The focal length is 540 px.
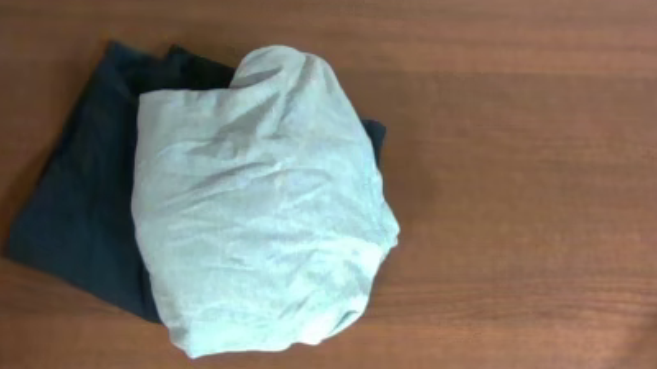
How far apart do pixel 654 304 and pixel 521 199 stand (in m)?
0.164

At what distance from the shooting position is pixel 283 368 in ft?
1.590

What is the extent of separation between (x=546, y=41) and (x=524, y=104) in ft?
0.287

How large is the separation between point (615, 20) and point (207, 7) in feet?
1.553

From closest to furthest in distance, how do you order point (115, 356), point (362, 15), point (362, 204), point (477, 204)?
point (362, 204) < point (115, 356) < point (477, 204) < point (362, 15)

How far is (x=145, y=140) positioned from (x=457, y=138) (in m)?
0.317

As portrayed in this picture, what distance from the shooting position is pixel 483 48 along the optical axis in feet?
2.016

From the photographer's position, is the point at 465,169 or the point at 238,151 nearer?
the point at 238,151

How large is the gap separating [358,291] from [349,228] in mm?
62

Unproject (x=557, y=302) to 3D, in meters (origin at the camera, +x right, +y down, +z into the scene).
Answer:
(0.225, 0.116, 0.516)

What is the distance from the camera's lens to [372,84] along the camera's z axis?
0.592m

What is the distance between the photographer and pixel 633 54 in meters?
0.620

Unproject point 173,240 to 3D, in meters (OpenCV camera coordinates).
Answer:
(-0.122, 0.044, 0.416)

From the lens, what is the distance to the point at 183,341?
42.1 centimetres

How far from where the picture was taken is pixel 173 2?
2.031 feet

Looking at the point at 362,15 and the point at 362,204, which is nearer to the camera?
the point at 362,204

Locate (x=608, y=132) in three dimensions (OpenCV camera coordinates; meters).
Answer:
(0.305, -0.057, 0.584)

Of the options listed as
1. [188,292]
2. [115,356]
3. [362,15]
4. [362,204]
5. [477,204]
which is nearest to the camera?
[188,292]

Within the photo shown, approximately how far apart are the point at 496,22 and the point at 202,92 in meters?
0.361

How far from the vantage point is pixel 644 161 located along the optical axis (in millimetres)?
573

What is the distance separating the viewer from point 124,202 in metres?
0.479

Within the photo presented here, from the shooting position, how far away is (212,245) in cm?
41.5

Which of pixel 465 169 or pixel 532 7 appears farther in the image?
pixel 532 7
